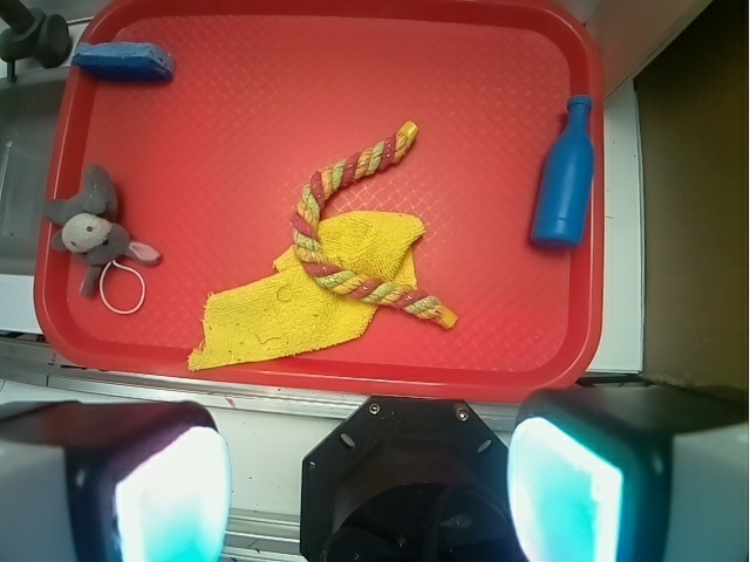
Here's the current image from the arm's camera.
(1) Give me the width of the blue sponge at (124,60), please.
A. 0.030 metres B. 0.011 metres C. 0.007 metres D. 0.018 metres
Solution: A. 0.030 metres
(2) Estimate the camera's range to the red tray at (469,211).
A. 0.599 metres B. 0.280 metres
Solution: B. 0.280 metres
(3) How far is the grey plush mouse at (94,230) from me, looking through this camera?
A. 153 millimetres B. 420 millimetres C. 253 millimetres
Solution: C. 253 millimetres
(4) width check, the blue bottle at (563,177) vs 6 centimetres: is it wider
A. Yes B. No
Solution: B. No
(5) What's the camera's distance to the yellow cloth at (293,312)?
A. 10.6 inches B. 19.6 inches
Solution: A. 10.6 inches
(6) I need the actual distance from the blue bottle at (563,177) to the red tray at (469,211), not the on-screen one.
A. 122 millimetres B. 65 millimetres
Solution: B. 65 millimetres
